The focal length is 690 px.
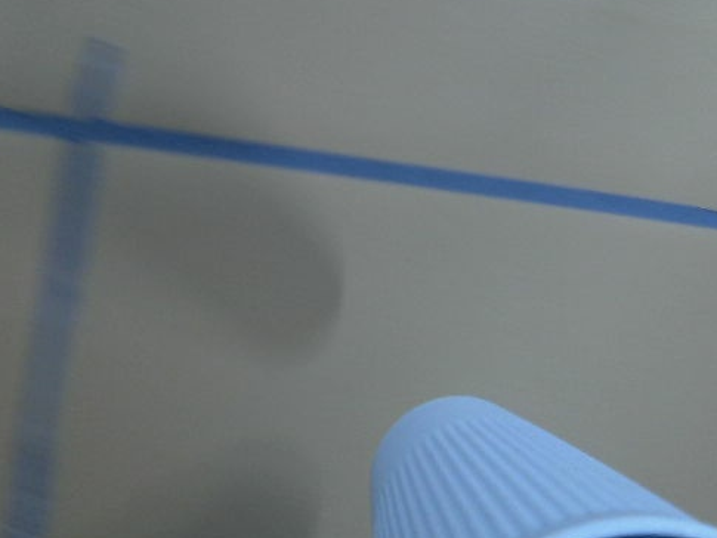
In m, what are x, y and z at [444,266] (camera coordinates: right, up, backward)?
(0.040, 0.001, -0.322)

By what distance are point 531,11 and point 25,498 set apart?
1.032 feet

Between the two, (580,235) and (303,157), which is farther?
(580,235)

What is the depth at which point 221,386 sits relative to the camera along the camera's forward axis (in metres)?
0.307

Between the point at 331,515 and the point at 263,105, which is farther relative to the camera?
the point at 331,515

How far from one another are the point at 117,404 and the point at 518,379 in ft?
0.610

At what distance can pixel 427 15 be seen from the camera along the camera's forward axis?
31.1 centimetres

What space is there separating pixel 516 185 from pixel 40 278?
21.6 centimetres

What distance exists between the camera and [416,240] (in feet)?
1.044

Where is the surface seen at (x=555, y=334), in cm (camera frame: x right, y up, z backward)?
(9.5, -3.2, -33.4)

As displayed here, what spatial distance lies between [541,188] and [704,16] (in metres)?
0.116

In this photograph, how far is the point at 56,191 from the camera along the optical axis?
0.946ft

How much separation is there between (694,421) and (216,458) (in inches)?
9.39

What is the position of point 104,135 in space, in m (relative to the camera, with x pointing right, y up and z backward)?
(-0.108, 0.057, -0.290)

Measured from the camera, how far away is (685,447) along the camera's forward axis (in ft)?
1.155

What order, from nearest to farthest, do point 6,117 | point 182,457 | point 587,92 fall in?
point 6,117 → point 182,457 → point 587,92

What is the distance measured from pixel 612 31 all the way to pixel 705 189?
9.0cm

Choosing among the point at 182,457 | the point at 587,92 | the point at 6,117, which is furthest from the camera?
the point at 587,92

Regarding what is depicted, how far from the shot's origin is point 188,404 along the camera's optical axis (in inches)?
12.01

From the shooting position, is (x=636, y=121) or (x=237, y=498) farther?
(x=636, y=121)

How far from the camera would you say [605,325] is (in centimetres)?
33.9

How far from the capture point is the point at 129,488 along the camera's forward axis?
0.993ft

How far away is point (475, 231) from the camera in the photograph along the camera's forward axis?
0.323m
